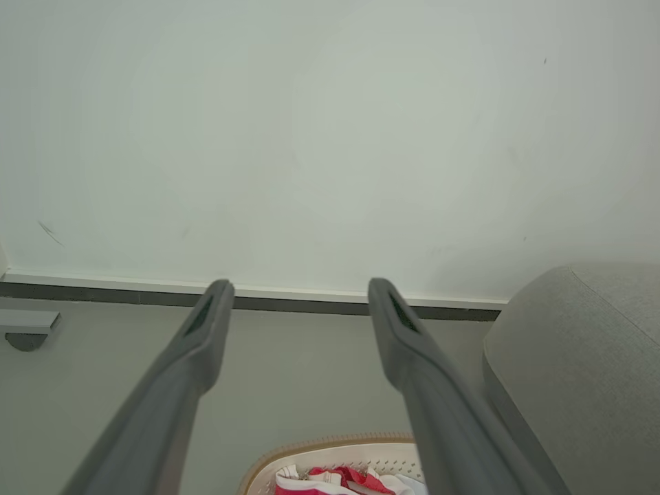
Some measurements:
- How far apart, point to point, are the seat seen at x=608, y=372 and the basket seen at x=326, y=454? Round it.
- ~38 centimeters.
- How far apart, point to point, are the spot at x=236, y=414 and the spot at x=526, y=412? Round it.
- ~49 centimeters.
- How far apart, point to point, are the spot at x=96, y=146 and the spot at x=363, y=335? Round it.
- ~68 centimeters.
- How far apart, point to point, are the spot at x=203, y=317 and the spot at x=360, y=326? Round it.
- ~78 centimeters.
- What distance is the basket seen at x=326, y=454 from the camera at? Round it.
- ~42 centimeters.
